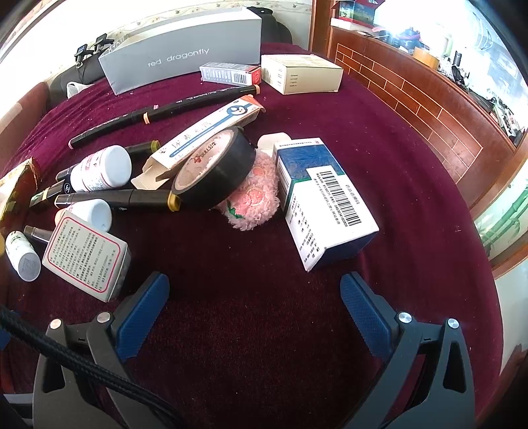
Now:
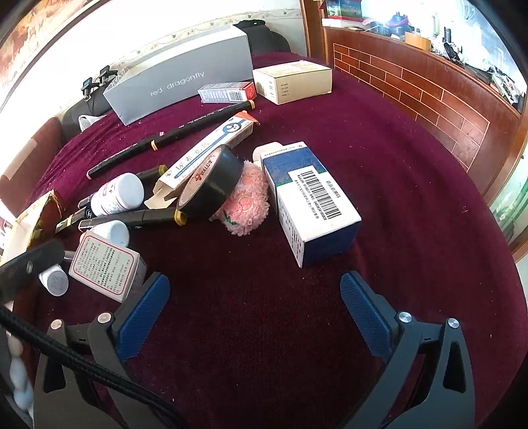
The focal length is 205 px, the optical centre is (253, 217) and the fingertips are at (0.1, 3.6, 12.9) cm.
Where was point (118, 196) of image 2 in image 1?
[104, 171]
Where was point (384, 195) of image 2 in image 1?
[388, 204]
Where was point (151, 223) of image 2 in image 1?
[139, 206]
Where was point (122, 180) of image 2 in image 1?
[110, 153]
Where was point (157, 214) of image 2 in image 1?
[147, 197]
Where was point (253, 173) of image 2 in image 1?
[265, 163]
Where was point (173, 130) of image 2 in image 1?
[168, 104]
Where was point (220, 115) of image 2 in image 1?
[222, 96]
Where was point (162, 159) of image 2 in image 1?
[154, 134]
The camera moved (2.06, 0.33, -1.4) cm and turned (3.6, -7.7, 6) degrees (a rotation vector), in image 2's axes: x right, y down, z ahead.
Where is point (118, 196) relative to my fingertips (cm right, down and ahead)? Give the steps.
Same point in image 1: (104, 171)
Lens distortion: too large to triangulate
Estimated depth: about 15.3 cm
Right of the camera: about -12.0 cm
Down from the camera: about -1.9 cm
From the fingertips = (right, down, depth) - fingertips = (-12.0, -1.9, 15.3) - (0.1, 3.6, 12.9) = (-12.1, -5.5, 2.4) cm
Would closing now pinch that exact spot? no
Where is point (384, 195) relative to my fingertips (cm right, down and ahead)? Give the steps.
Same point in image 1: (388, 204)
Lens distortion: large, but it has little effect on this depth
Without the rotation = (388, 204) rotated by (-3.6, 7.7, -6) degrees = (429, 199)
Parallax in x = 429 - 384 = 45 px
Pixels from centre = 429 - 253 = 176 px
Depth = (focal length * move right - pixels from centre * move ahead) / parallax = (205 * 2.06 - 176 * (-1.4)) / 45 = (422.3 - (-246.4)) / 45 = 668.7 / 45 = 14.9 cm
Right of the camera: about 11.3 cm
Down from the camera: about -1.9 cm
From the fingertips = (right, down, depth) - fingertips = (11.3, -1.9, 14.9) - (0.1, 3.6, 12.9) = (11.2, -5.5, 2.0) cm
Would closing now pinch that exact spot? no
